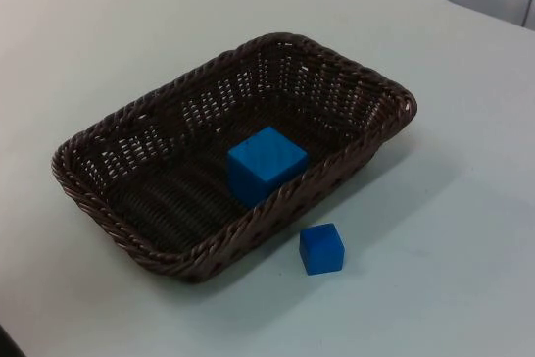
Could you work out the distance between the small blue block at (322, 250) and the small blue cube at (266, 161)? Reply in plain English.
=> Just about 8.9 cm.
How wide must the gripper open to fit around the small blue block at (322, 250)? Reply in plain English.
=> 3.7 cm or so.
How far is the small blue block at (322, 250) from me, looking through this camera? Reply in plain English.
=> The small blue block at (322, 250) sits about 48.2 cm away.
